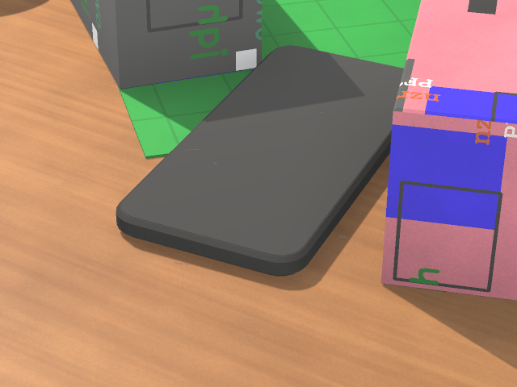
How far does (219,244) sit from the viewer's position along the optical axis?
45.6 cm

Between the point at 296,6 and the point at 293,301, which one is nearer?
the point at 293,301

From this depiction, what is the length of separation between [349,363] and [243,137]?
126 millimetres

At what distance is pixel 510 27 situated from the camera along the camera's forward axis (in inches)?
18.25

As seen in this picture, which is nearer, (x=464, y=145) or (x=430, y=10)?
(x=464, y=145)

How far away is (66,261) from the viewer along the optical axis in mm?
461

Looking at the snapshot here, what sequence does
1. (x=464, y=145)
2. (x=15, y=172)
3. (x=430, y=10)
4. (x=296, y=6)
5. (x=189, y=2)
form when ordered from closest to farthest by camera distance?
1. (x=464, y=145)
2. (x=430, y=10)
3. (x=15, y=172)
4. (x=189, y=2)
5. (x=296, y=6)

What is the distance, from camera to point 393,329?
43.2 centimetres

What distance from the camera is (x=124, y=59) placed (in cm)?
55.5

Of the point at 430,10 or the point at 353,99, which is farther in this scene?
the point at 353,99

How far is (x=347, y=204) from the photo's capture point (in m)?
0.483

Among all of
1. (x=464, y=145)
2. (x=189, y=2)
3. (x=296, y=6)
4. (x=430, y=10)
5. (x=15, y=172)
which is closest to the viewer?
(x=464, y=145)

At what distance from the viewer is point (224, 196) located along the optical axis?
1.572 feet

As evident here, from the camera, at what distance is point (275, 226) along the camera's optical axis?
0.464m

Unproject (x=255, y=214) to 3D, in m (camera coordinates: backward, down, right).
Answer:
(-0.470, 0.007, -0.001)

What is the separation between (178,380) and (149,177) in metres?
0.102

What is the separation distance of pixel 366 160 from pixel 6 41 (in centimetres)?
19.0

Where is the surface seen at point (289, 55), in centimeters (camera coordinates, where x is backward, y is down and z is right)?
(-57.2, -5.8, 1.3)

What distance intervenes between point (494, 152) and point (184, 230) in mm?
110

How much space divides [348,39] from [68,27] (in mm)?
126

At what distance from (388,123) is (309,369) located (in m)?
0.140

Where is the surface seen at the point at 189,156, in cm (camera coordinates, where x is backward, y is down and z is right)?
(-50.2, -1.4, -2.5)

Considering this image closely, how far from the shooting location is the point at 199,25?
1.831 ft
